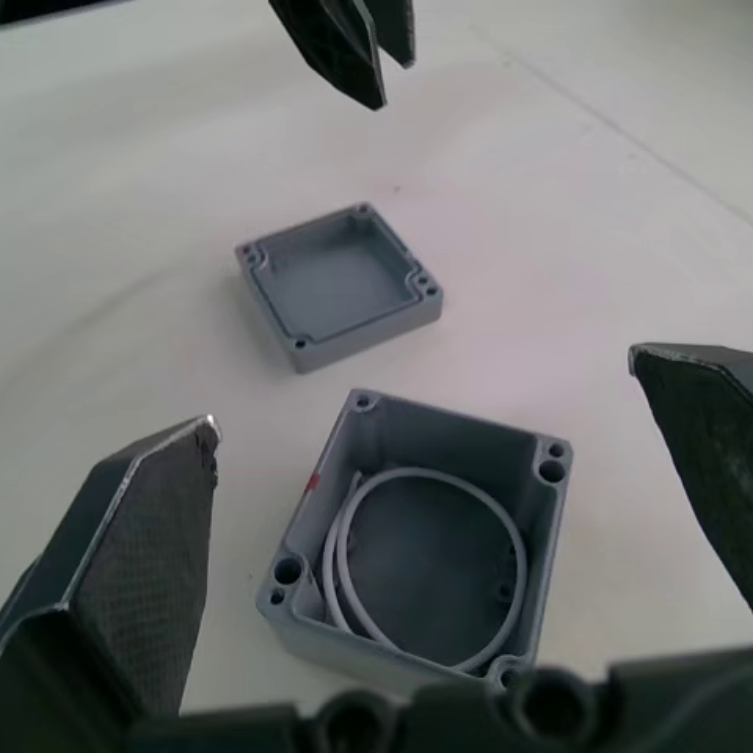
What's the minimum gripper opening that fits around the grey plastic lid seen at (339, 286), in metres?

0.071 m

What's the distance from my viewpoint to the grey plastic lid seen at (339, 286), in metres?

0.278 m

